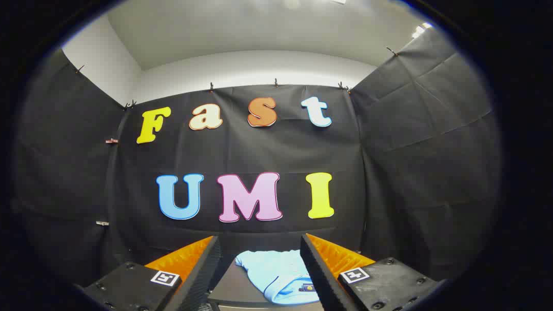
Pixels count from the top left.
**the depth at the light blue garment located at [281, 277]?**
About 31.1cm.

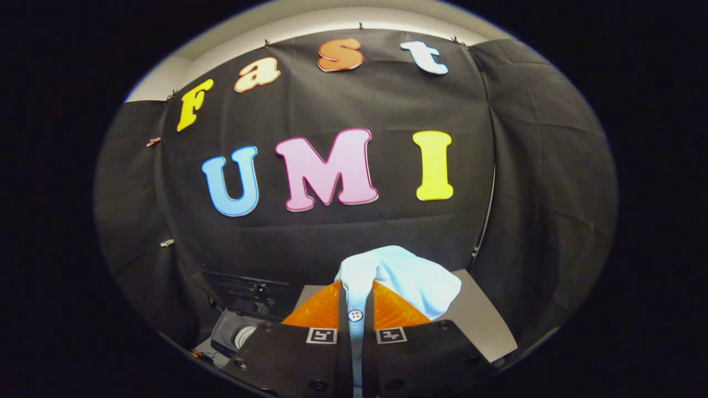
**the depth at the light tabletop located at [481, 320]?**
About 21.8cm.

